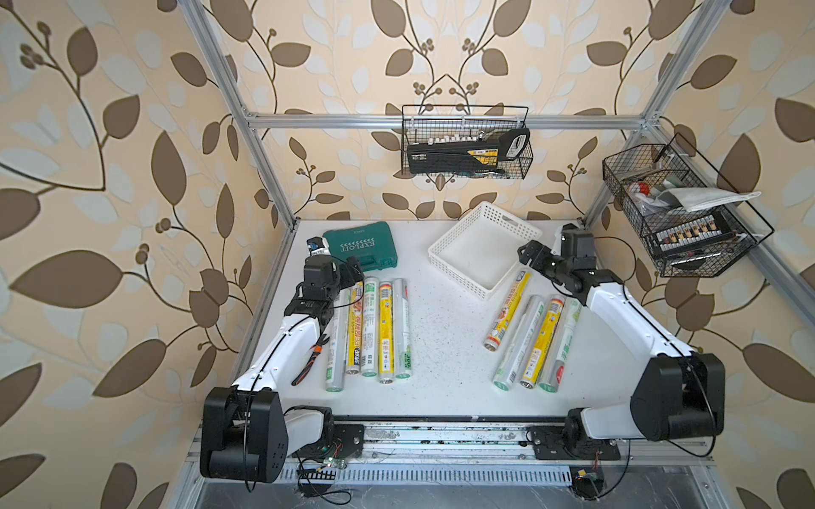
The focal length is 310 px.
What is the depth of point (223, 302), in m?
0.874
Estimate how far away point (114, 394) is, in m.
0.572
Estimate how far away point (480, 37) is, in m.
0.780
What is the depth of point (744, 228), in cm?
63.3
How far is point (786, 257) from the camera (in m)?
0.590
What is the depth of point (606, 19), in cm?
75.7
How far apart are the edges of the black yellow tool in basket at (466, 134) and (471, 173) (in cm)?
10.5
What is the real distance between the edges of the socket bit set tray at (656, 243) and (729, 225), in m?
0.125
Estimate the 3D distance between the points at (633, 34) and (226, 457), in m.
1.191
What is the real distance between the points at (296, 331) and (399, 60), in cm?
71.7
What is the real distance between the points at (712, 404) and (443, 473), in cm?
54.4
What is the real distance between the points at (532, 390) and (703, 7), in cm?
100.8
